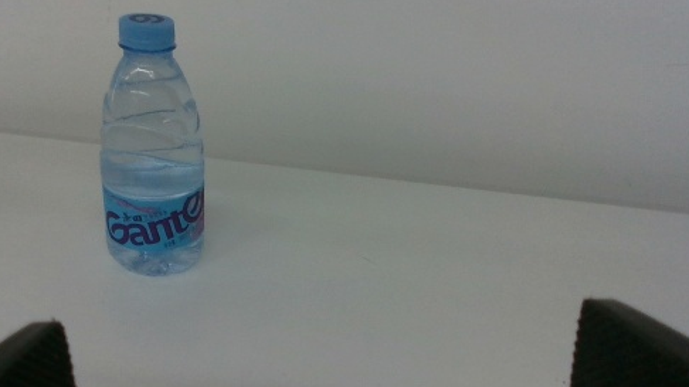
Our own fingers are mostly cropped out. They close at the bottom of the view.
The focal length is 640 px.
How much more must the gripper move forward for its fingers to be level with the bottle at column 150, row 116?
27.2cm.

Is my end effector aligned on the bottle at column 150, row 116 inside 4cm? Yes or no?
No.

